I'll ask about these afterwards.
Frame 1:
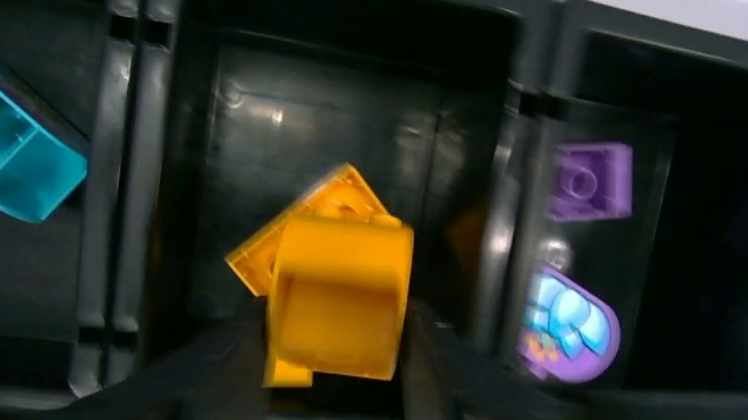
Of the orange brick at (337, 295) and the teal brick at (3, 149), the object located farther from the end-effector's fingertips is the teal brick.
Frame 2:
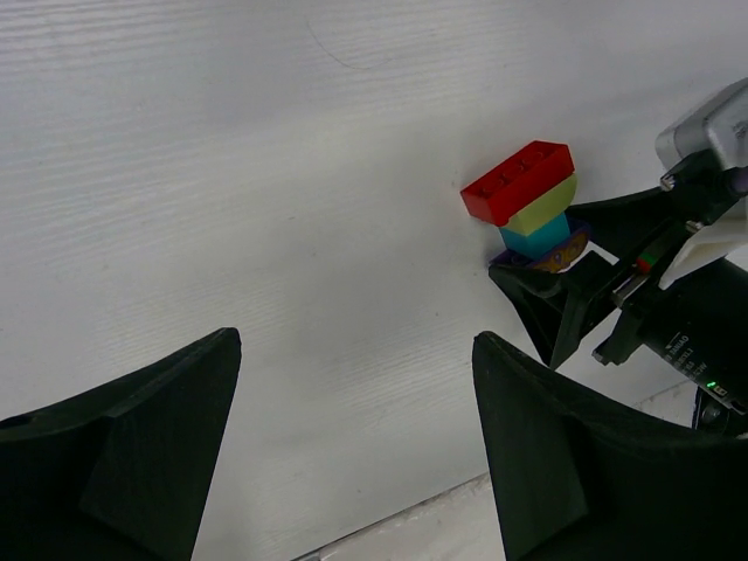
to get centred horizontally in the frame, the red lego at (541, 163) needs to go left.
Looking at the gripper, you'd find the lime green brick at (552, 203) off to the right in this shot.
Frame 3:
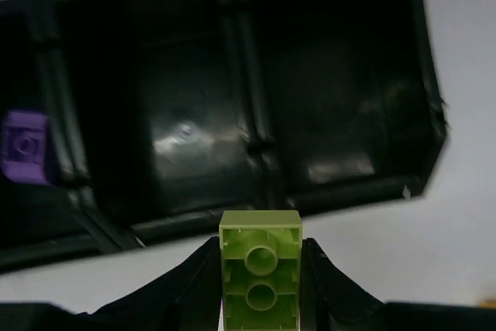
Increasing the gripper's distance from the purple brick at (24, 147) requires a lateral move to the right.
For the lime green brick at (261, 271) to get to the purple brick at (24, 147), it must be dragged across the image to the left.
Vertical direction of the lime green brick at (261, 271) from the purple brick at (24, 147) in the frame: down
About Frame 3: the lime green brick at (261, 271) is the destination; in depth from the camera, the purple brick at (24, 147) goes closer
